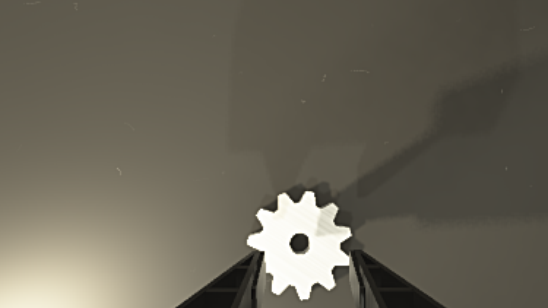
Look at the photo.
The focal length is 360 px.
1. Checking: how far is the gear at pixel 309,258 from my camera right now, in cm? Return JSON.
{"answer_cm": 16.2}
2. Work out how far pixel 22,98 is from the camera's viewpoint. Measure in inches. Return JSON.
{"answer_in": 7.0}
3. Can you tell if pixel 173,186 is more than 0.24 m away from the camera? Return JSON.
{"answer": false}
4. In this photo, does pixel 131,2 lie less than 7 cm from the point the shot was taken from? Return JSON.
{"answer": false}
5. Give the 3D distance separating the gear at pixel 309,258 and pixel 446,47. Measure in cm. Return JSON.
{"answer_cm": 12.8}
